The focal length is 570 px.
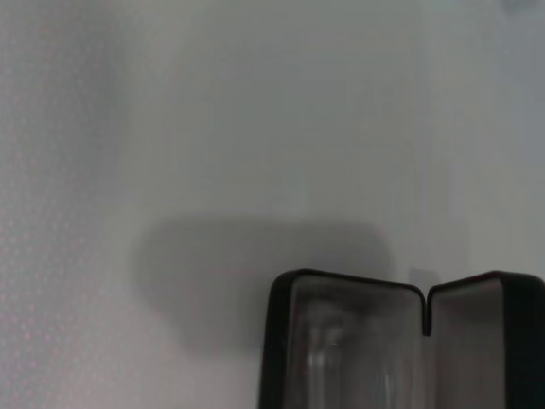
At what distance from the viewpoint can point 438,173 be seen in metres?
0.281

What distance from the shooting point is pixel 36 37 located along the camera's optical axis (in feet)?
0.659

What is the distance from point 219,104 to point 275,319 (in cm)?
8.8

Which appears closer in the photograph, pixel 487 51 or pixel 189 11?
pixel 189 11

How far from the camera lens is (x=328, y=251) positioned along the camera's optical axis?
0.797 feet

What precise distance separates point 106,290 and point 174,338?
3.0 cm

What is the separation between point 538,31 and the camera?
0.342 meters

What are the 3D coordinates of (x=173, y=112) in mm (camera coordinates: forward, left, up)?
(220, 38, 35)

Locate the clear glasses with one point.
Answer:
(331, 361)

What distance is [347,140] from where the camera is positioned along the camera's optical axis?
0.258 m

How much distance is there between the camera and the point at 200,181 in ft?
0.724

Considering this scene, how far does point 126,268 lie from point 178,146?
50mm

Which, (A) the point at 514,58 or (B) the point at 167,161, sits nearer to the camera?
(B) the point at 167,161

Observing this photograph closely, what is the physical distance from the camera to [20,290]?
0.186m

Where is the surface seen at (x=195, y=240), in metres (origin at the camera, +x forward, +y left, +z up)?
(0.216, 0.029, -0.014)

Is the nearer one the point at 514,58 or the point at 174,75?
the point at 174,75

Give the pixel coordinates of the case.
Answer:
(282, 361)

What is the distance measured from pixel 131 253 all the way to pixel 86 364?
1.54 inches

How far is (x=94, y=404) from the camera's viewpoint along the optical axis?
0.191 meters
